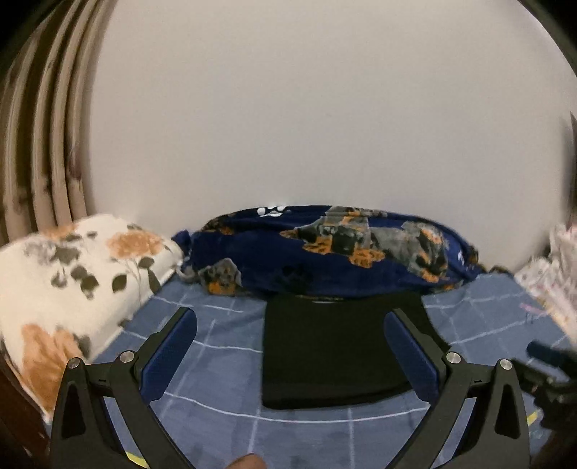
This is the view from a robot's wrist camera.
**Question:** what is distance of the surface at (226, 203) to the camera
Report lengths in cm. Reply in plain English.
**Answer:** Maybe 59 centimeters.

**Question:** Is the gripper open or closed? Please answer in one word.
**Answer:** Open

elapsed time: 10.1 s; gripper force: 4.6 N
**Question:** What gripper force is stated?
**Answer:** The stated gripper force is 4.6 N.

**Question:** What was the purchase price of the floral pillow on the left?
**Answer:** The price of the floral pillow cannot be determined from the photo.

**Question:** Camera distance of the surface at (443, 163) in cm? Reply in plain English.
**Answer:** The depth is 50 centimeters.

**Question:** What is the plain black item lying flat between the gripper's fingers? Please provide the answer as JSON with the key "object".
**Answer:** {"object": "folded black cloth"}

**Question:** The blue checked bed sheet near (216, 360) — depth in cm? Reply in plain English.
**Answer:** Maybe 30 centimeters.

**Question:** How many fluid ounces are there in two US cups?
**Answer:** There are 16 US fluid ounces in two US cups.

**Question:** Which is nearest the camera out of the surface at (399, 322) and the surface at (400, 264)? Reply in plain English.
**Answer:** The surface at (399, 322) is nearer the lens.

